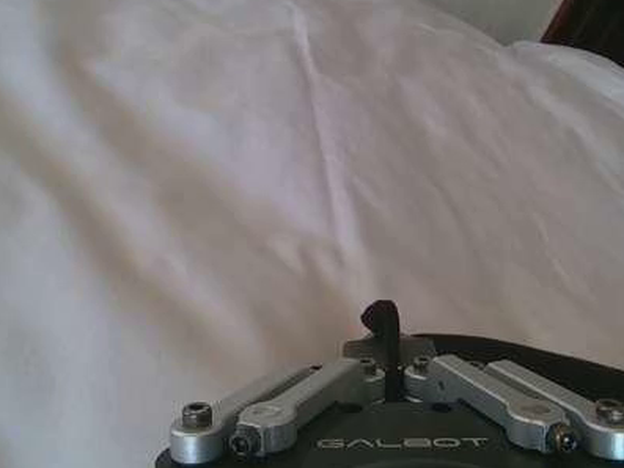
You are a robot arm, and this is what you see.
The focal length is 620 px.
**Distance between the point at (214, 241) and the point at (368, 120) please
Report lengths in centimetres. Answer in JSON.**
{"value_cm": 21.9}

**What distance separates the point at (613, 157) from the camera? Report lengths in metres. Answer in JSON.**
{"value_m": 0.708}

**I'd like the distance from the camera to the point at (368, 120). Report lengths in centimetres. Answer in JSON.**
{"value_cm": 43.1}

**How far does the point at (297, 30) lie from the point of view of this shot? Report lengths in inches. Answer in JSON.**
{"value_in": 22.4}

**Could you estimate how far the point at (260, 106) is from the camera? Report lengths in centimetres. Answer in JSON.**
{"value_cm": 37.6}

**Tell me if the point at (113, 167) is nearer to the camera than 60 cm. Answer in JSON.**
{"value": true}

